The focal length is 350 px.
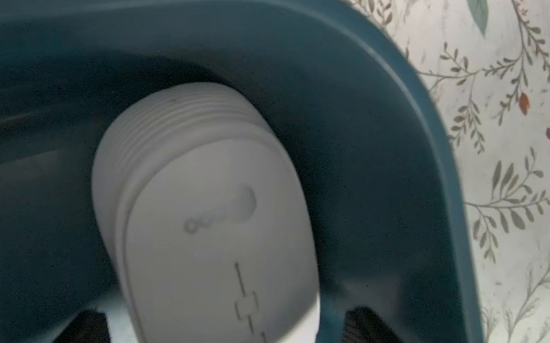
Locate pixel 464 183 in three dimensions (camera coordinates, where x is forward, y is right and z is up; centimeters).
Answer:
(18.3, 8.6, -0.4)

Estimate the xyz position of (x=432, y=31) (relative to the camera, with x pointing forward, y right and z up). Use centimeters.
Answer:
(16.5, 6.9, 6.0)

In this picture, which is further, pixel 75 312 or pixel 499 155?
pixel 499 155

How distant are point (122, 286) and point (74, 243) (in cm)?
3.6

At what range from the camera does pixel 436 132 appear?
73 mm

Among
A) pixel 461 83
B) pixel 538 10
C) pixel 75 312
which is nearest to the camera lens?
pixel 75 312

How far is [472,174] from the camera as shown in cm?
18.6

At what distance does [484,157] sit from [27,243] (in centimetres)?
19.5

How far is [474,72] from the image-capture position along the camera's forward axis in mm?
180

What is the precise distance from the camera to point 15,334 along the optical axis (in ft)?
0.313

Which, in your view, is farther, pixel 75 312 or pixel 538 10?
pixel 538 10

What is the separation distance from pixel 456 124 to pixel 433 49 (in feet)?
0.114

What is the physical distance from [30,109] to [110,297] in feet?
0.192

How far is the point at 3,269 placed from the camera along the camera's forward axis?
92 mm

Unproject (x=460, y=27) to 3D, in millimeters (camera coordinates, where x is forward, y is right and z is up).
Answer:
(173, 84, 64)

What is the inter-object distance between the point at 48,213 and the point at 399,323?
0.099m

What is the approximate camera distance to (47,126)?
92 millimetres

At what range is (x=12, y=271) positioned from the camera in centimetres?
9.3

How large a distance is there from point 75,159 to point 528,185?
8.50 inches

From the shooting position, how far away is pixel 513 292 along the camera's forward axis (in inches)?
8.16

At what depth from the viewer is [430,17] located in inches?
6.43

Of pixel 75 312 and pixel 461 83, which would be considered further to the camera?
pixel 461 83

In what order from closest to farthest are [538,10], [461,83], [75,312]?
1. [75,312]
2. [461,83]
3. [538,10]
